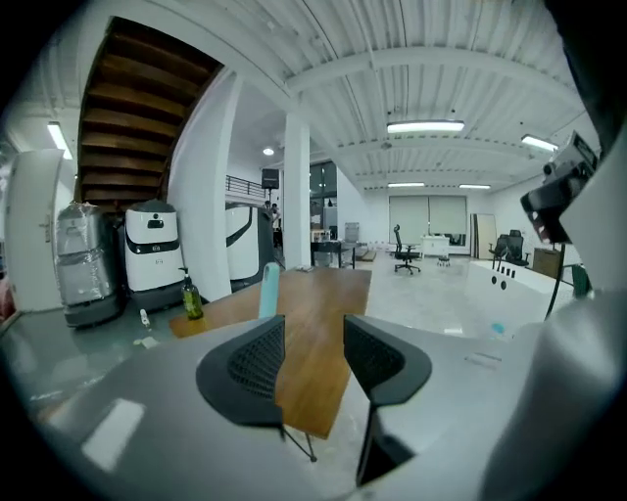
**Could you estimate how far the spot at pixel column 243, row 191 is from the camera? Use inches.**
~283.4 inches

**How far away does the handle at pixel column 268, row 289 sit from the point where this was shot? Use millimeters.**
~183 millimeters

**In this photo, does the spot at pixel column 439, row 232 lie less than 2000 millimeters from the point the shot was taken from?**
no

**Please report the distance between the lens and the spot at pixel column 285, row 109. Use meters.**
~1.466 meters

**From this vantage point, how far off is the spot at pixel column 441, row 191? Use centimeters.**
~476.5 centimeters

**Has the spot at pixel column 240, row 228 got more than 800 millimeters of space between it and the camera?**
yes

